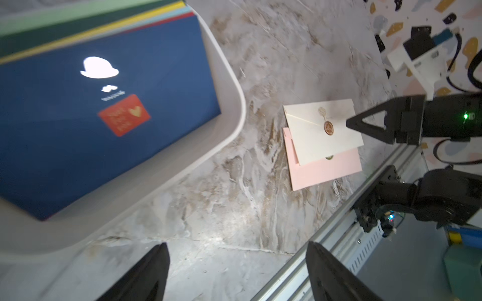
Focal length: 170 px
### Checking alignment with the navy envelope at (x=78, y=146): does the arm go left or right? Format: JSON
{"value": "left"}

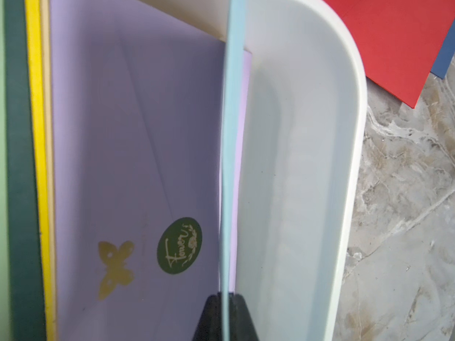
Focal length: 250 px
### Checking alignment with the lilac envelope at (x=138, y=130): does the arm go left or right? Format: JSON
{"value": "left"}

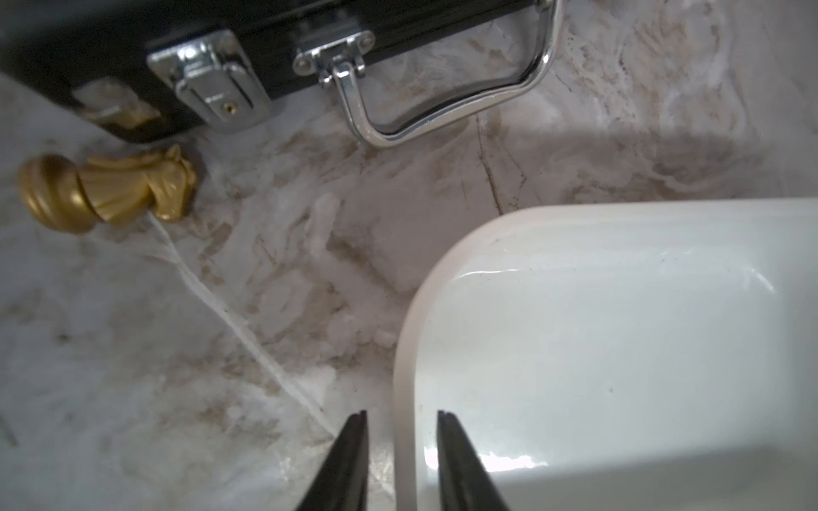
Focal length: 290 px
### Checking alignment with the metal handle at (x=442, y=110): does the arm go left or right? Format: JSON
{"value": "right"}

